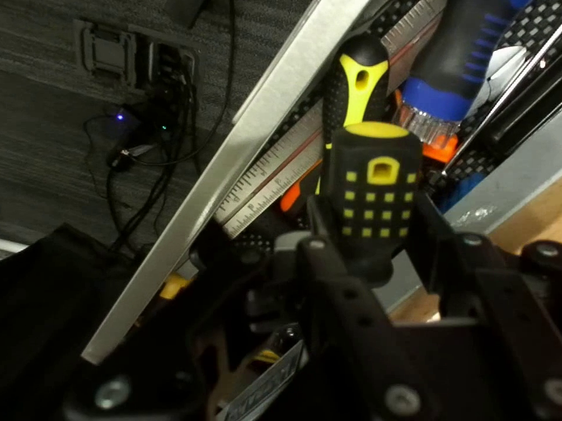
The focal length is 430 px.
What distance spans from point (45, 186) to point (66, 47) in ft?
1.51

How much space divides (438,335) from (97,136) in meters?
1.36

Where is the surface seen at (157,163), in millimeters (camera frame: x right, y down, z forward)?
(-364, -139, 1297)

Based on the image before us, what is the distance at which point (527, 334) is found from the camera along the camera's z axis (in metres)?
0.08

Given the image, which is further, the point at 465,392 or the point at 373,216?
the point at 373,216

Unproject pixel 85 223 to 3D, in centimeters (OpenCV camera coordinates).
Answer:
(-64.1, 4.2, 146.2)

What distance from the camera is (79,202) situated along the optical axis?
1.43 meters

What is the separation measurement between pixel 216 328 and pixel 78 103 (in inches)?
52.54

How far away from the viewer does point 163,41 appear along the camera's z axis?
114.0 cm

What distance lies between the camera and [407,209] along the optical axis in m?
0.15

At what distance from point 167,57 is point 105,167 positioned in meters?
0.40

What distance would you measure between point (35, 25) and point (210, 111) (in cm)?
51.4

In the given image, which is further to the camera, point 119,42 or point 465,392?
point 119,42

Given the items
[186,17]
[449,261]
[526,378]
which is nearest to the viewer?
[526,378]

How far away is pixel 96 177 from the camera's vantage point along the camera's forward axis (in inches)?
53.61

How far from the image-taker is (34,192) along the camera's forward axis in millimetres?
1448

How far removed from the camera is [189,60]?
114.1 cm

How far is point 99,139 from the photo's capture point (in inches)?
51.14

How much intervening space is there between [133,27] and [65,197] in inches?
23.97

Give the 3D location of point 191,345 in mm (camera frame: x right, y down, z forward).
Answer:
(-18, 27, 88)

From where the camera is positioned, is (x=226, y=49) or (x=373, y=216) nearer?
(x=373, y=216)

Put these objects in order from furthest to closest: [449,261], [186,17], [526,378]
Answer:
[186,17]
[449,261]
[526,378]

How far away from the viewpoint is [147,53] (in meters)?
1.14
